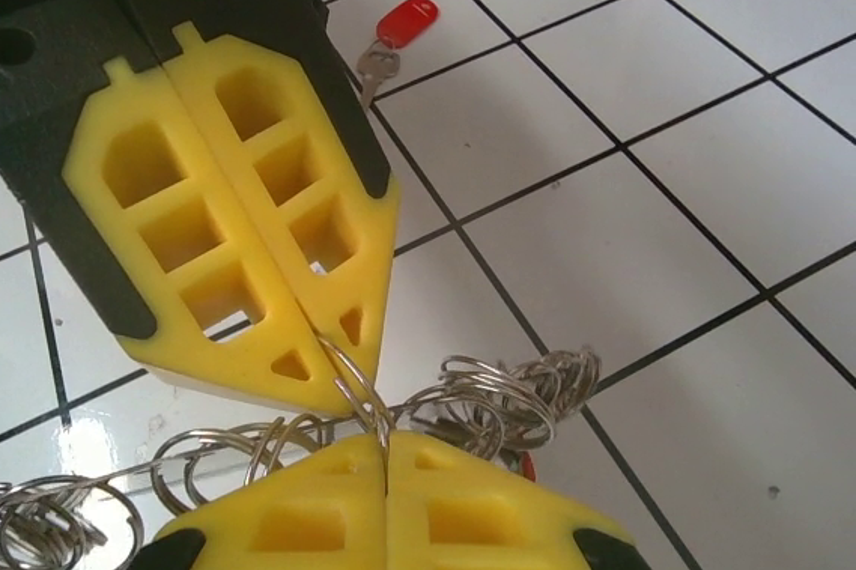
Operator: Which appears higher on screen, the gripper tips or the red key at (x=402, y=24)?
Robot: the red key at (x=402, y=24)
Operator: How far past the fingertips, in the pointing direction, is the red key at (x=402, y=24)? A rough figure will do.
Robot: 33 cm
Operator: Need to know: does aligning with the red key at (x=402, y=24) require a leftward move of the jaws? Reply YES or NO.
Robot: NO
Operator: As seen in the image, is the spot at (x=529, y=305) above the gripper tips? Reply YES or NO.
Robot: YES
